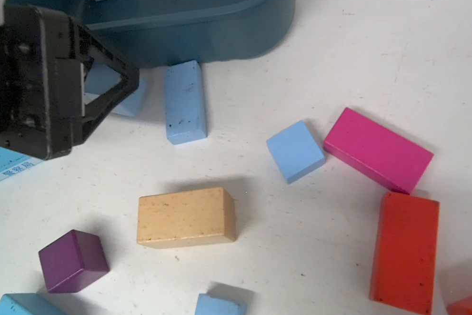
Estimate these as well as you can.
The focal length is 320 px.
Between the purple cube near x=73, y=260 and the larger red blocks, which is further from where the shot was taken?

The purple cube.

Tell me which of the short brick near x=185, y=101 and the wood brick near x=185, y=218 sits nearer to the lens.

The wood brick.

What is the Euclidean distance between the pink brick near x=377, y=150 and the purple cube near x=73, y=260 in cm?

21.1 centimetres.

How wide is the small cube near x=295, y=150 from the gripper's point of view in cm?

3.0 centimetres.

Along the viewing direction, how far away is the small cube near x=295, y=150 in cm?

21.9 centimetres.

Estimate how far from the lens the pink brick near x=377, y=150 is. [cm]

20.5 centimetres.

